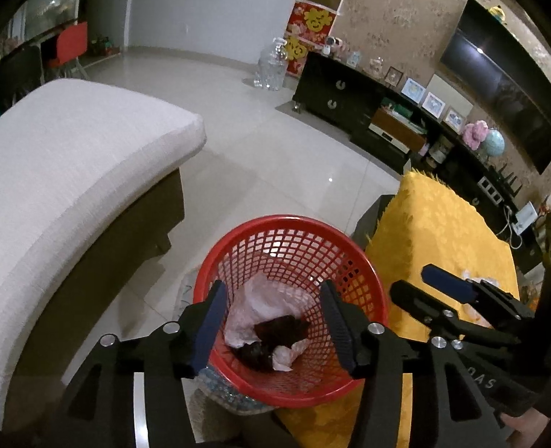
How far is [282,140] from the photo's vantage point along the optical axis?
1.101 m

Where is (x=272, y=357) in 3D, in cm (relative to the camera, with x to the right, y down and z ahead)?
(-0.3, 20.0, 29.5)

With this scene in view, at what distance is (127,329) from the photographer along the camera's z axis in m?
0.451

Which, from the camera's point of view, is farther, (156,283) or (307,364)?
(156,283)

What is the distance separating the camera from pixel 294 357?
0.312m

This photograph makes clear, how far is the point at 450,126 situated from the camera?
93.1 centimetres

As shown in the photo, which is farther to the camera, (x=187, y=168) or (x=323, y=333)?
(x=187, y=168)

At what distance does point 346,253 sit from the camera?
0.273 meters

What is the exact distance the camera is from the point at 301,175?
96.9 cm

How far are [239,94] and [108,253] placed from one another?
1.412 metres

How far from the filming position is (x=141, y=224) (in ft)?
1.217

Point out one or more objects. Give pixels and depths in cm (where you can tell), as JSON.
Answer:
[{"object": "black TV cabinet", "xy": [344, 95], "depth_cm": 112.2}, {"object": "round red plastic mesh basket", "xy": [348, 272]}, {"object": "shaggy yellow cloth", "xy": [442, 229], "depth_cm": 37.7}, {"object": "pale tiled floor", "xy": [265, 142], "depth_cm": 105.3}, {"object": "white cushioned sofa", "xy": [72, 164]}, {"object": "crumpled white tissue papers", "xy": [265, 302], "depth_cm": 31.0}]

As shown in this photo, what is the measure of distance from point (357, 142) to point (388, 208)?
991mm

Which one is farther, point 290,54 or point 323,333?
point 290,54

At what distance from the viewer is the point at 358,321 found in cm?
8.1

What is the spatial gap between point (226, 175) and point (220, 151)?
16.3 cm

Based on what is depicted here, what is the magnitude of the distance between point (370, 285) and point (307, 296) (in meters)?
0.119

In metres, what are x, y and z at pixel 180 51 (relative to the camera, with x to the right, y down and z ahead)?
(-1.022, -1.901, 1.745)
